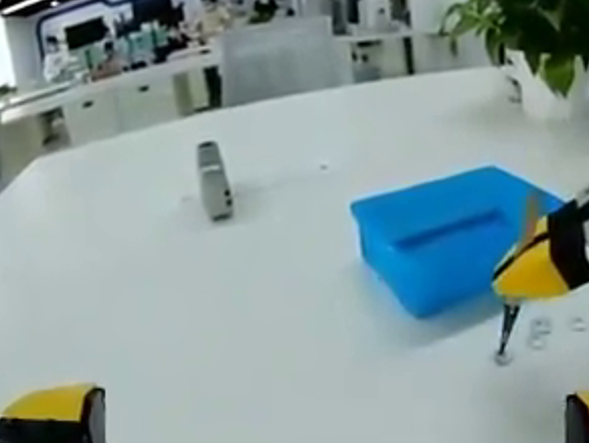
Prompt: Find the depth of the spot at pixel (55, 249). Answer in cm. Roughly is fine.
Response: 52

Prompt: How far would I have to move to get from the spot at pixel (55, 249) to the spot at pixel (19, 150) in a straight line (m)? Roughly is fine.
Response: 3.41

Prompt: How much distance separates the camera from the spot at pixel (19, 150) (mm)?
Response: 3141

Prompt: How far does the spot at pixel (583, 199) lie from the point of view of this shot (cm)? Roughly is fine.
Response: 21

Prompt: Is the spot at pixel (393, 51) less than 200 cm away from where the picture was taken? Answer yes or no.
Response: no

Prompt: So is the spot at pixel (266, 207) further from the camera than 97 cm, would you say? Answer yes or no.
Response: no

